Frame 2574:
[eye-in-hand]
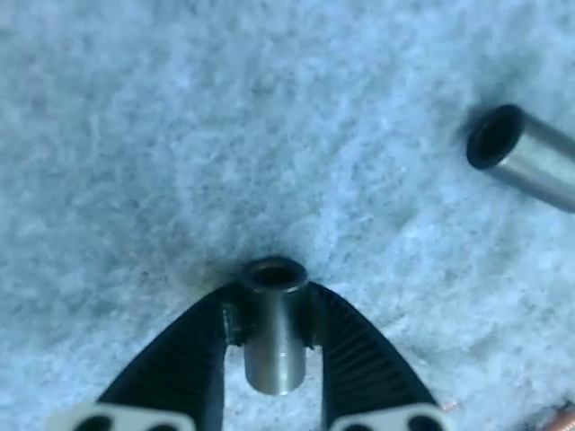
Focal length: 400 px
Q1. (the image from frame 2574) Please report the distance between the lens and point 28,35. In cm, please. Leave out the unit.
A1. 8.8

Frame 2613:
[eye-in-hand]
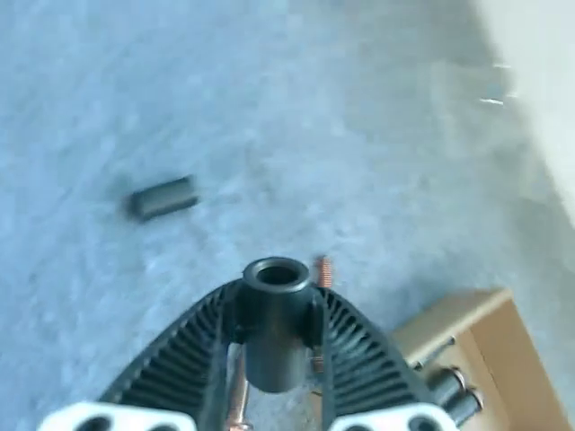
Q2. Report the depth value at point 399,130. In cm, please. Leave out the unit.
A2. 35.5

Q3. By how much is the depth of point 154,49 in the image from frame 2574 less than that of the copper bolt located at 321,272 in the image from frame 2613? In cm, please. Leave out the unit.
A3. 18.5

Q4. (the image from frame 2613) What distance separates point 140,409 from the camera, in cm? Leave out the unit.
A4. 7.7

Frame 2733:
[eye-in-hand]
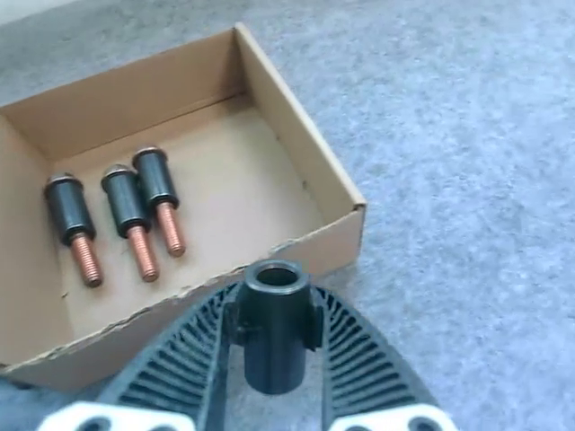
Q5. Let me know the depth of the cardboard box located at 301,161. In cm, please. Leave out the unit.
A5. 22.5

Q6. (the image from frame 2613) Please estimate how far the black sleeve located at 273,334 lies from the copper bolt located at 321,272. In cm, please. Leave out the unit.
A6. 16.4

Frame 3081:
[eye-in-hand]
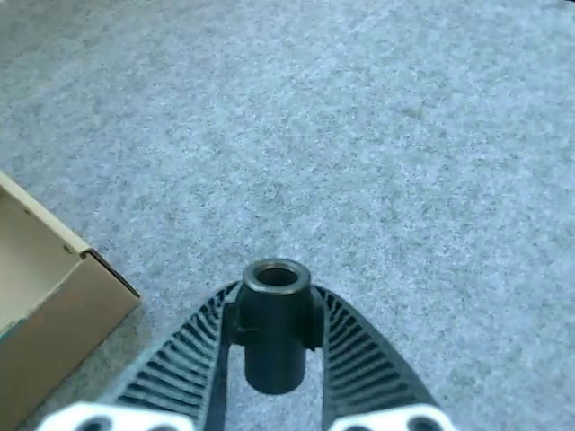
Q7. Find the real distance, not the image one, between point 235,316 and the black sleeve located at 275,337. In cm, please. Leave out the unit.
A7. 1.3

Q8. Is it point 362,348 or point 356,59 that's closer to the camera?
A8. point 362,348

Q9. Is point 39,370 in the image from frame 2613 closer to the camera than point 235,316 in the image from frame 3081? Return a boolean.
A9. false

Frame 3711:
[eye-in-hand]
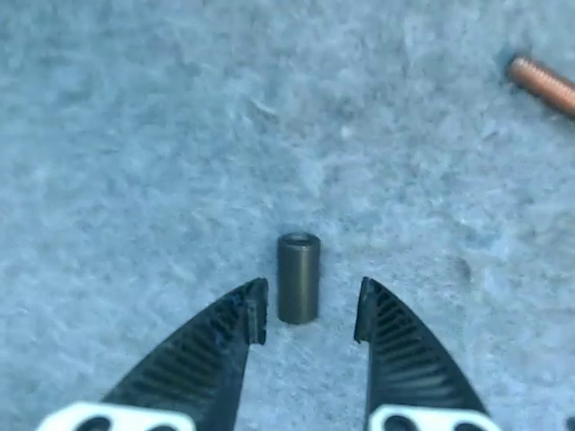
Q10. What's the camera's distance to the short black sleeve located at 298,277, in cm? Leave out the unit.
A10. 15.9

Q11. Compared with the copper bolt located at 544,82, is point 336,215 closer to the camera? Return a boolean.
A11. false

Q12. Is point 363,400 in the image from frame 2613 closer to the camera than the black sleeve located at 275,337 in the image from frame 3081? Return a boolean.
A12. true

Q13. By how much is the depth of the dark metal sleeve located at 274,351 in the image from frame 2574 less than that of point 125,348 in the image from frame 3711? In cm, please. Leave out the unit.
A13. 9.0

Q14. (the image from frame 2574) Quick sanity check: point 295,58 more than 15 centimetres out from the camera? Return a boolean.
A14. false

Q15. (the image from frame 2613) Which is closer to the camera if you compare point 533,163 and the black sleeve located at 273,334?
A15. black sleeve located at 273,334

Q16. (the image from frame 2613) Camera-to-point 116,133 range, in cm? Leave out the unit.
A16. 24.1

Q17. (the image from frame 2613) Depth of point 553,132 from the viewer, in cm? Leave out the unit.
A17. 41.6

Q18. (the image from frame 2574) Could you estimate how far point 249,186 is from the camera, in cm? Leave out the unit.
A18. 10.8

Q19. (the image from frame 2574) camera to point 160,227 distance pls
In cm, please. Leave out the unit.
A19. 10.8

